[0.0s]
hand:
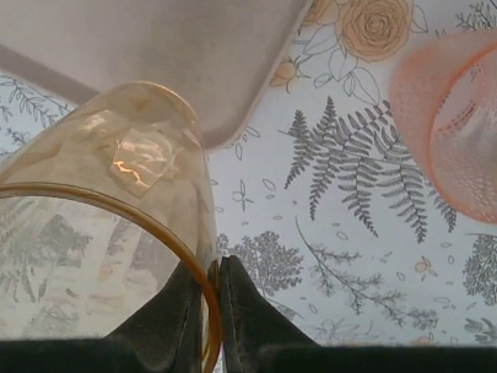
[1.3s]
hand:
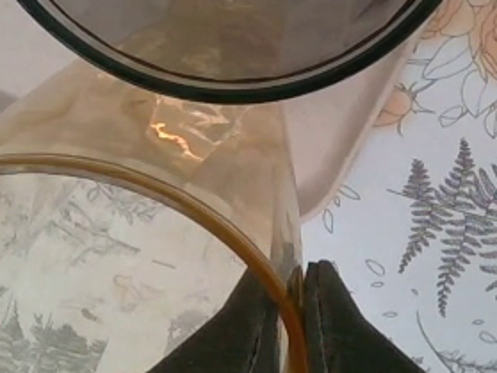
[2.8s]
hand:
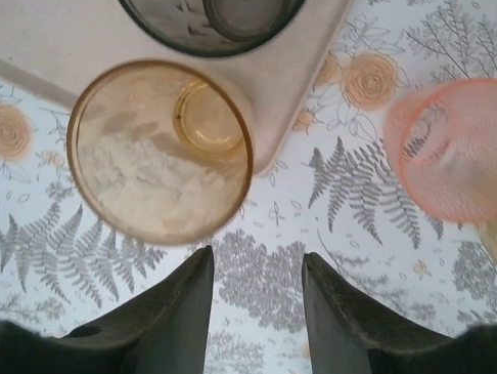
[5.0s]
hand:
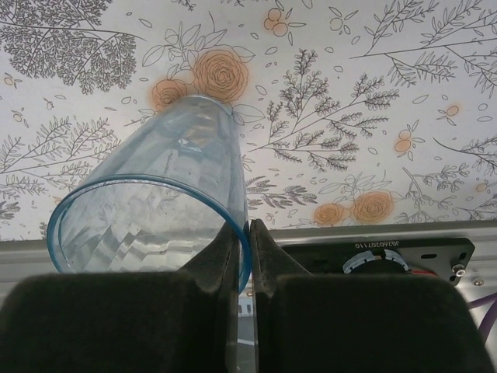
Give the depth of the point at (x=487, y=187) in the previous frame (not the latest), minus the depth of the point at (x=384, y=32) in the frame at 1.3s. 10 cm
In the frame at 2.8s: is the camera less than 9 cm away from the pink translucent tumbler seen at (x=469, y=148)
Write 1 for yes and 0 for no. 0
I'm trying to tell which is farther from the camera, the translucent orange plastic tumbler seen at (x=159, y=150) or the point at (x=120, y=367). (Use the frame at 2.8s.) The translucent orange plastic tumbler seen at (x=159, y=150)
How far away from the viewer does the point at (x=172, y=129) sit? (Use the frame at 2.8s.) Around 18 cm
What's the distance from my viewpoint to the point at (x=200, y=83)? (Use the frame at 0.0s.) Around 27 cm
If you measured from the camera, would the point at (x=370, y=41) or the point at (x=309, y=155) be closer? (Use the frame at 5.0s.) The point at (x=370, y=41)
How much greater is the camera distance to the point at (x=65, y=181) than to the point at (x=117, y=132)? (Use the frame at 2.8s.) Around 16 cm
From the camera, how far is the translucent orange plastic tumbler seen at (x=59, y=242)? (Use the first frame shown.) Around 18 cm
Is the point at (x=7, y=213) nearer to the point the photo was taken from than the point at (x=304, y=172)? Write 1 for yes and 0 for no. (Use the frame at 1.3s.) 1
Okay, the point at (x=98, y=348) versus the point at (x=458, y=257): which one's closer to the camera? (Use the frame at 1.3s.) The point at (x=98, y=348)
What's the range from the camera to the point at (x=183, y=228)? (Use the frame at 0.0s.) Around 12 cm
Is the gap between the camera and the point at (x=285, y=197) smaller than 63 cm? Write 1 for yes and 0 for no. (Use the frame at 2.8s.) 1
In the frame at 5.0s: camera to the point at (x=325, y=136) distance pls Around 25 cm
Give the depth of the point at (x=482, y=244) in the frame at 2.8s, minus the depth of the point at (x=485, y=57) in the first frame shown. 14 cm
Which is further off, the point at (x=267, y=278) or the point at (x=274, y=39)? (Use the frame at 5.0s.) The point at (x=274, y=39)
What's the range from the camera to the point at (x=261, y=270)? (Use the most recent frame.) Around 8 cm
